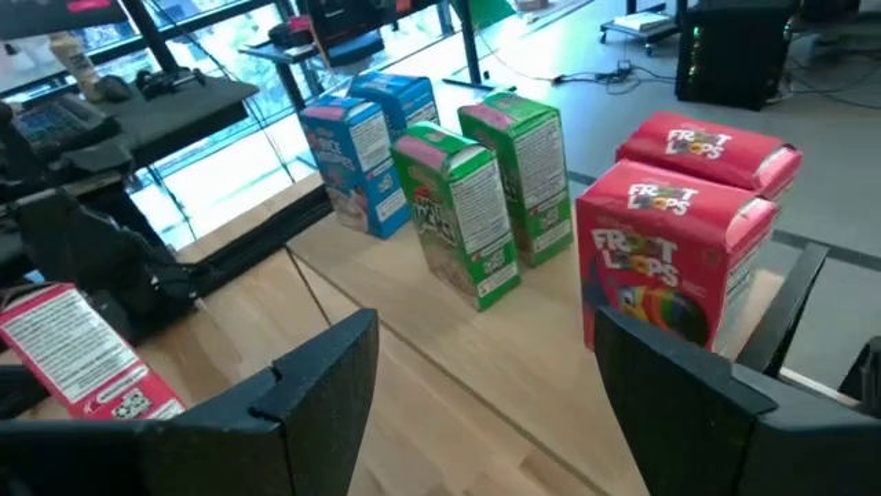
- Estimate the distance from the fingertips to the red box near (675, 229). Roughly is fine. Reply in plain English.
- The separation between the fingertips and the red box near (675, 229) measures 12 cm.
- How far must I translate sideways so my jaws align with the blue cereal box near (344, 121)? Roughly is fine. Reply in plain English.
- The side offset from the fingertips to the blue cereal box near (344, 121) works out to 10 cm to the left.
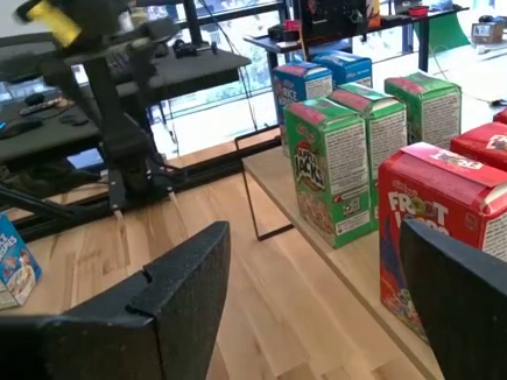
- Estimate the distance from the fingertips to the red box near (458, 194). Roughly is fine. Reply in plain English.
- The separation between the fingertips and the red box near (458, 194) measures 12 cm.
- How far must I translate sideways so my jaws align with the green box near (375, 105)? Roughly is fine. Reply in plain English.
- The side offset from the fingertips to the green box near (375, 105) works out to 7 cm to the right.
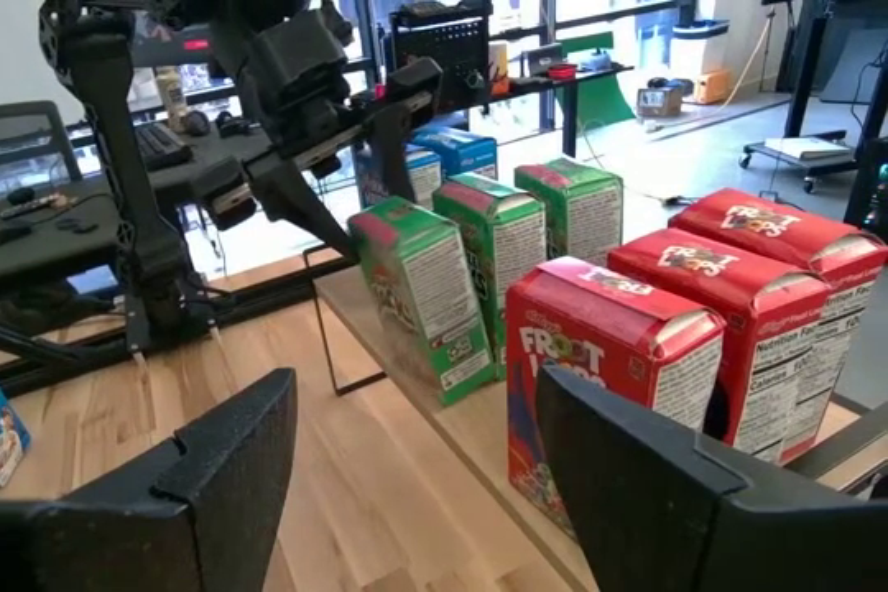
- Estimate the distance from the fingertips to the red box near (768, 296). Roughly is fine. Reply in plain English.
- The separation between the fingertips and the red box near (768, 296) measures 17 cm.
- How far must I translate sideways so my jaws align with the green box near (495, 212)? Roughly is fine. Reply in plain English.
- The side offset from the fingertips to the green box near (495, 212) works out to 6 cm to the right.
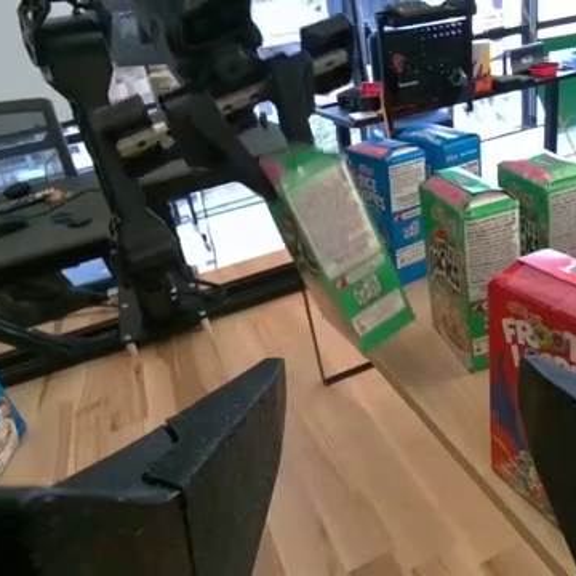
- Estimate the distance from the fingertips to the green box near (471, 213). Roughly is fine. Reply in plain English.
- The separation between the fingertips and the green box near (471, 213) measures 22 cm.
